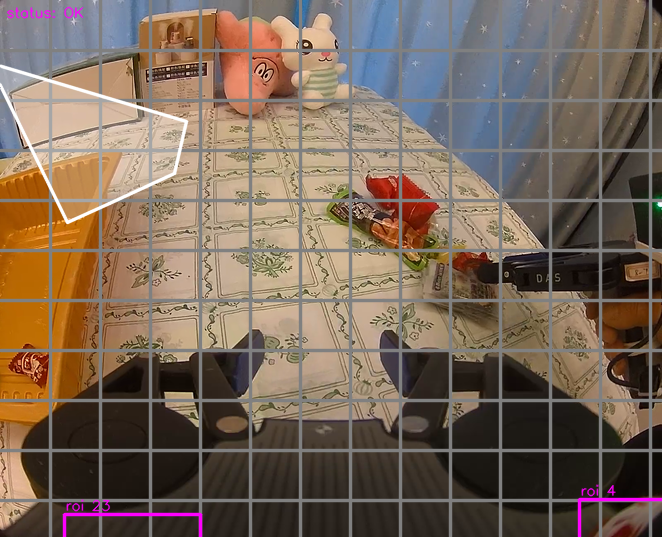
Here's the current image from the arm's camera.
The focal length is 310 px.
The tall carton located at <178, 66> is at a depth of 40 cm.
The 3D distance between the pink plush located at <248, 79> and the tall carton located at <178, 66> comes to 13 cm.
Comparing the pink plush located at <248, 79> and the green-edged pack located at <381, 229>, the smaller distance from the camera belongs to the green-edged pack.
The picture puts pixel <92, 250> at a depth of 21 cm.
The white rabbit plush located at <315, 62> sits 45 cm from the camera.
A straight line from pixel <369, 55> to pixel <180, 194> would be 64 cm long.
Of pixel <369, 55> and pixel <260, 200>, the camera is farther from pixel <369, 55>.
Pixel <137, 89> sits 39 cm from the camera.
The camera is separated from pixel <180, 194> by 31 cm.
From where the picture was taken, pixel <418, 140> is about 49 cm away.
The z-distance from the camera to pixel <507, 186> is 100 cm.
